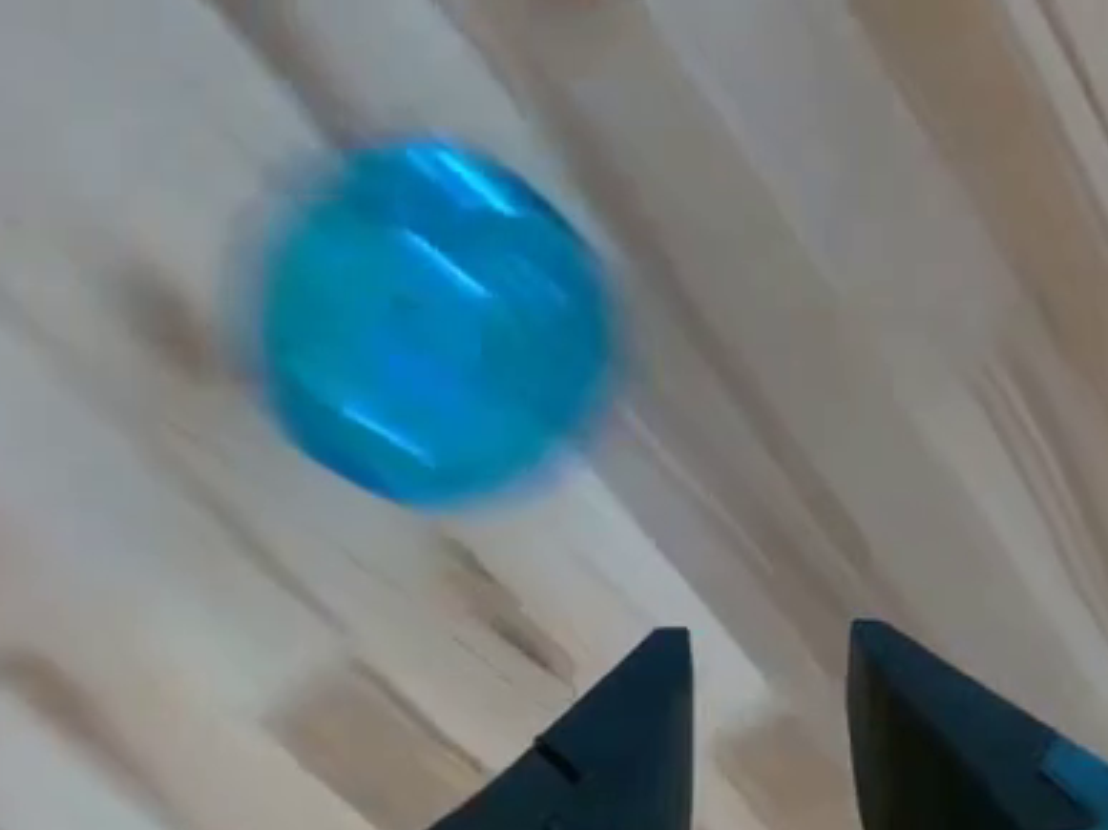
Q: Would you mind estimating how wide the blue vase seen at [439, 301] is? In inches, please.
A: 2.7
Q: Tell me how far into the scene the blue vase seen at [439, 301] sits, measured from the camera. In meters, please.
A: 0.171
